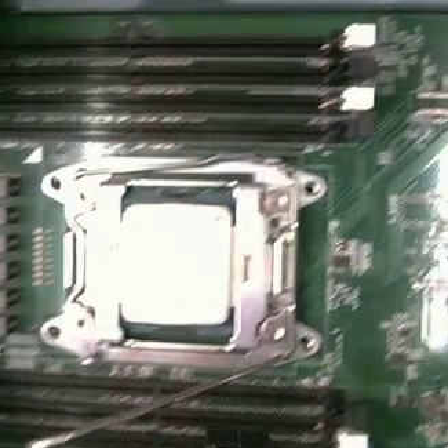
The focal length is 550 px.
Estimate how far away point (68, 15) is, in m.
0.20
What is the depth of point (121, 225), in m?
0.20
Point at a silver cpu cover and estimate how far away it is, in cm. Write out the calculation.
Position in the image: (179, 250)
Opposite edges: (65, 256), (295, 265)
Size in pixels = sqrt((295 - 65)^2 + (265 - 256)^2) = 230 px
Real size ≈ 8.3 cm
Depth = focal length * real size / size in pixels = 550 * 8.3 / 230 = 19.8 cm
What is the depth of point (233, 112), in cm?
19.7
